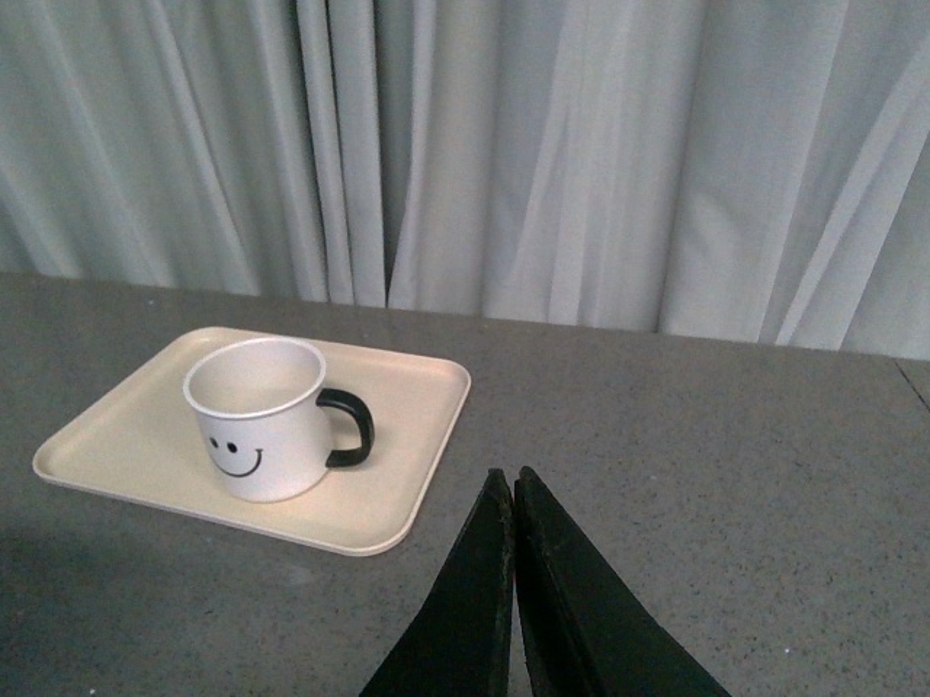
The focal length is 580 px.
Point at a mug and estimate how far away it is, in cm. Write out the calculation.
Position in the image: (256, 392)
Endpoints: (243, 341), (315, 484)
Span in the image = sqrt((315 - 243)**2 + (484 - 341)**2) = 160 px
Physical span ~ 12.0 cm
Depth = focal length * physical span / span in the image = 580 * 12.0 / 160 = 43.5 cm
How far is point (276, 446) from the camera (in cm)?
38.3
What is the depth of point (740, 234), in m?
0.523
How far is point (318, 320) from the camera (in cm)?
65.7
